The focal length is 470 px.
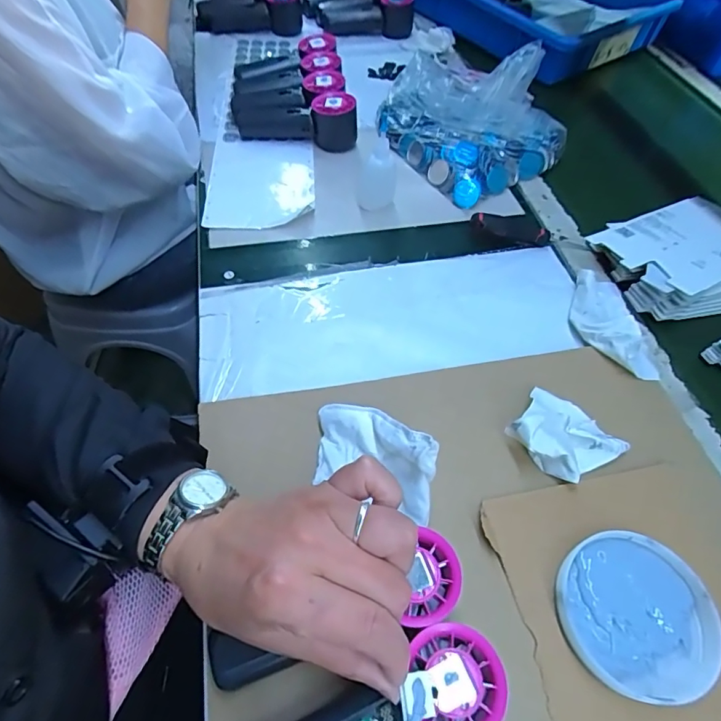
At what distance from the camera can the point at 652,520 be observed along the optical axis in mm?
361

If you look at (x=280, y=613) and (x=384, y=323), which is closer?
(x=280, y=613)

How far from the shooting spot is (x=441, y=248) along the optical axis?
1.761ft

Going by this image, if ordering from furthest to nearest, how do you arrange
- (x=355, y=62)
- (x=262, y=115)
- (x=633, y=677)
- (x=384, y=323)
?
(x=355, y=62)
(x=262, y=115)
(x=384, y=323)
(x=633, y=677)

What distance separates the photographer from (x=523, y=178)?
0.623m

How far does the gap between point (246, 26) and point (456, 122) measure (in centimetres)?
51.8

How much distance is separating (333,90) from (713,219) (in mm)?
503

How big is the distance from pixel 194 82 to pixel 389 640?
830 millimetres

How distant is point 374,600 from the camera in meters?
0.217

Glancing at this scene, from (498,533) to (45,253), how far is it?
0.684 metres

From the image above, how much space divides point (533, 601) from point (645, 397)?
21.9 cm

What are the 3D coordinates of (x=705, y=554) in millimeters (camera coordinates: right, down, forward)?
(255, 144, 348)

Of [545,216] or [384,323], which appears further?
[545,216]

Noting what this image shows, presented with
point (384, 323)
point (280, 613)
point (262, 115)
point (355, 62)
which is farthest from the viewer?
point (355, 62)

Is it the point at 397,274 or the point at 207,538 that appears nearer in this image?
the point at 207,538

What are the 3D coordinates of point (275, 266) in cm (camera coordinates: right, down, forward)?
(-9.3, -10.2, 51.3)

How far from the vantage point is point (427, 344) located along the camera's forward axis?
1.484 ft

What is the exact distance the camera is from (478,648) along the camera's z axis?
263mm

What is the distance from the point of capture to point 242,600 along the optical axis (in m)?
0.214

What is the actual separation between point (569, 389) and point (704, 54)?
867 millimetres

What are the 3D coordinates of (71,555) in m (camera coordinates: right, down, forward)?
(-0.164, 0.111, 0.264)

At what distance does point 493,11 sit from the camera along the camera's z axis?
0.812 meters

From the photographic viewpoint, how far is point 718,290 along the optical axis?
1.622ft
